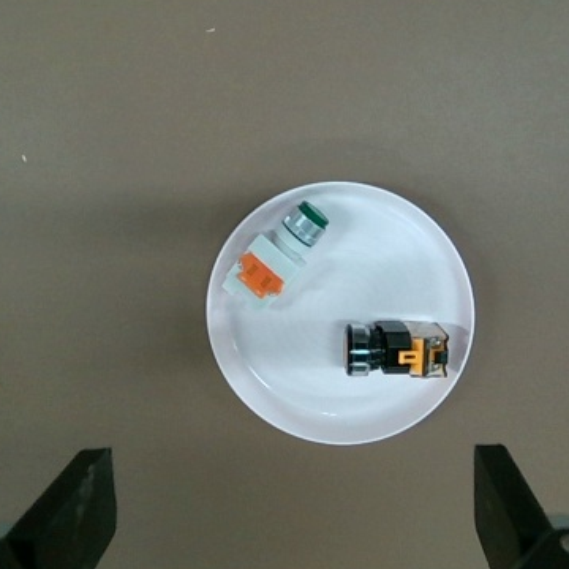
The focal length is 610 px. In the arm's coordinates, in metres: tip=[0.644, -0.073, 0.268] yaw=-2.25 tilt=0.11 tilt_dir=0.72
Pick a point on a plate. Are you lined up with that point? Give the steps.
Plate: at (384, 263)
Spot straight below the gripper: (358, 281)
Offset right in the image ≈ 0.019 m
Offset up in the image ≈ 0.014 m
Image right, in the arm's axes = (cos(yaw), sin(yaw)) = (cos(-2.25), sin(-2.25)) = (-0.628, -0.778)
Image up, in the arm's axes = (-sin(yaw), cos(yaw)) = (0.778, -0.628)
Move = offset right × image right + offset up × image up = 0.019 × (-0.628, -0.778) + 0.014 × (0.778, -0.628) = (-0.001, -0.024) m
Target = tip + move = (0.644, -0.073) + (-0.001, -0.024) = (0.643, -0.097) m
Distance to move = √((-0.001)² + (-0.024)²) = 0.024 m
Lined up (within 0.02 m)? 0.024 ≥ 0.02, so no
